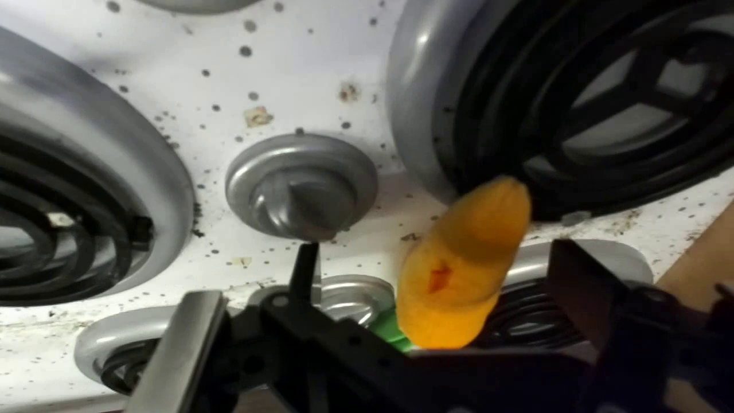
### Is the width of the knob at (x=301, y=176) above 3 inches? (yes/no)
No.

